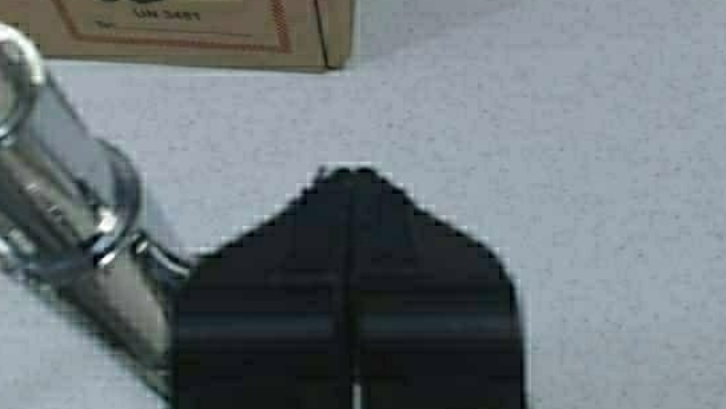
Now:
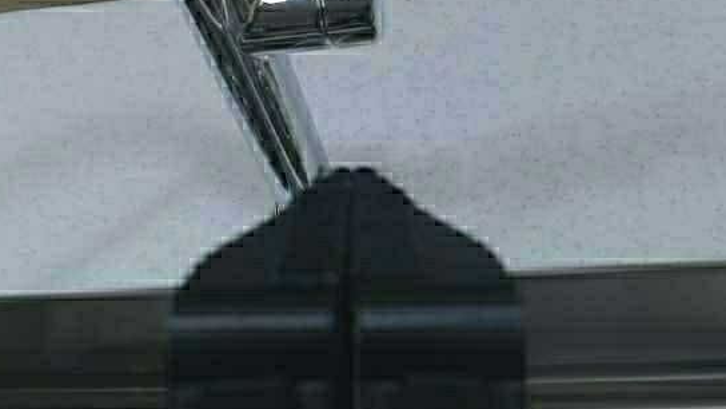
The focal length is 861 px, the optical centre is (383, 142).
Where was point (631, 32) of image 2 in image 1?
[671, 225]
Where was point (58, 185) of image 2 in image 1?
out of view
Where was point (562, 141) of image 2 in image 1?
[573, 377]
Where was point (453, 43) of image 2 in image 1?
[443, 203]
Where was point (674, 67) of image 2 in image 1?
[721, 286]
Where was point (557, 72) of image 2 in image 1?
[573, 271]
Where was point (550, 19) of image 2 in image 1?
[570, 187]
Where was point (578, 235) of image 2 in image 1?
out of view
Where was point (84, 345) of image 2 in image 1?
out of view
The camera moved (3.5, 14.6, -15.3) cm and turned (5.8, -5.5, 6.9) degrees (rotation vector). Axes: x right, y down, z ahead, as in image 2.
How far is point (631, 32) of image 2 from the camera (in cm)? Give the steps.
Same point in image 1: (671, 225)
Lens distortion: small
Without the rotation = (671, 225) rotated by (-5.8, 5.5, -6.9) degrees = (785, 277)
Disparity in y = 277 - 32 = 245 px
Pixels from centre = 277 - 142 = 135 px
Depth = (focal length * move down - pixels from centre * move ahead) / disparity = (861 * 14.6 - 135 * (-15.3)) / 245 = (12570.6 - (-2065.5)) / 245 = 14636.1 / 245 = 59.7 cm
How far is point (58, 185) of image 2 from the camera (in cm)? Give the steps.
Same point in image 1: out of view, so can't triangulate
Depth by eye ≈ 60.3 cm
